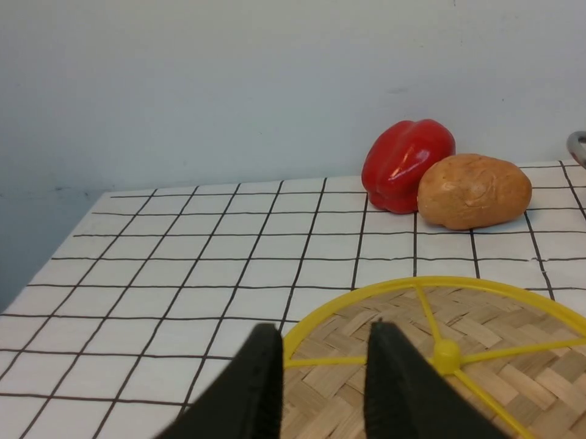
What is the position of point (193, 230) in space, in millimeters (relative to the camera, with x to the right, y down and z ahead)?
(-95, 10, 531)

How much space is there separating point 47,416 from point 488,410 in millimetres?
266

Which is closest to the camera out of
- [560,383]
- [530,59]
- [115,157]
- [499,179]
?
[560,383]

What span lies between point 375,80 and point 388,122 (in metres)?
0.05

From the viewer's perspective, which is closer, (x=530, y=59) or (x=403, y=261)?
(x=403, y=261)

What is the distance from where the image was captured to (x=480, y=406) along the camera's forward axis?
11.04 inches

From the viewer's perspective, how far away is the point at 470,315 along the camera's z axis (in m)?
0.35

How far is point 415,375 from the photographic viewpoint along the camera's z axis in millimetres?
91

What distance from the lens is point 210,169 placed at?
23.96 inches

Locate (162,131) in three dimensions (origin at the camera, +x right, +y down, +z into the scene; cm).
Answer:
(-13.7, -9.3, 58.9)

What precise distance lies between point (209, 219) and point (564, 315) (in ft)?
1.09

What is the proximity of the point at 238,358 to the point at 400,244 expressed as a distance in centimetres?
37.9

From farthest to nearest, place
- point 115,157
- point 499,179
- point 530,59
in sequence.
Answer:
point 115,157 → point 530,59 → point 499,179

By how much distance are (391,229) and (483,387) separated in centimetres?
21.1

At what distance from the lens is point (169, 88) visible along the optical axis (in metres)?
0.56

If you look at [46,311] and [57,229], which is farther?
[57,229]

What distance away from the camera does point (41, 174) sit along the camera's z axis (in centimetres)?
63.3

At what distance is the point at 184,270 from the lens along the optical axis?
18.66 inches

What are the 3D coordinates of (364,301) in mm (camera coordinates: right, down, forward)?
(50, 57, 381)

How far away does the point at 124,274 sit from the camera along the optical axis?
48.0cm

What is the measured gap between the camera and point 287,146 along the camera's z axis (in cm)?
58.5

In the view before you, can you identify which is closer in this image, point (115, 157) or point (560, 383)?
point (560, 383)

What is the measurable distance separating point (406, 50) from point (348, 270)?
0.22 meters
